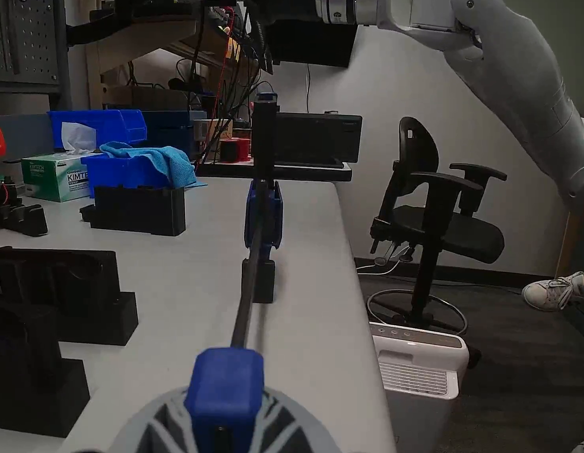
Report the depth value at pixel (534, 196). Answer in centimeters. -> 259.6 centimeters.
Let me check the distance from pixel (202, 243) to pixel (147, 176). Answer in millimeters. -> 310 millimeters.
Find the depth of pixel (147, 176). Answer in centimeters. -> 69.7 centimeters.
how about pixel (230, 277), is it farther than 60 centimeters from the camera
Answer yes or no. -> No.
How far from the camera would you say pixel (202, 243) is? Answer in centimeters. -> 45.8 centimeters.
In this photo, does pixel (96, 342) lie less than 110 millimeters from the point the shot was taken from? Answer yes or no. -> No.
